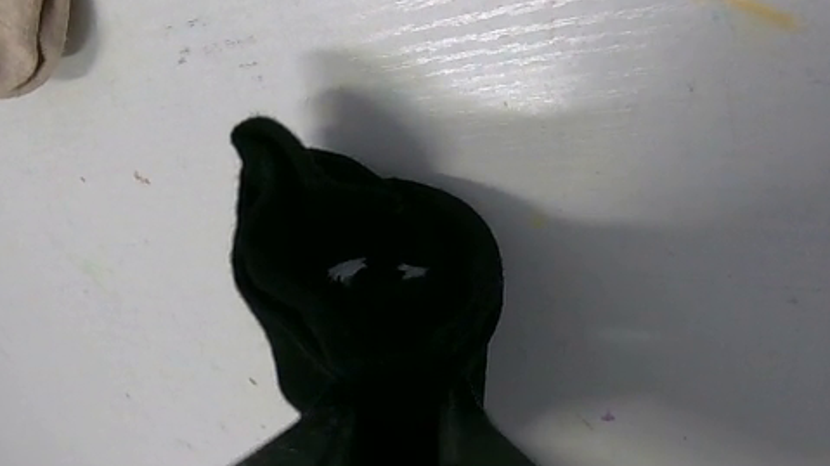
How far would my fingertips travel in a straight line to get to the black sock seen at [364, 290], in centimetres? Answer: 2.4
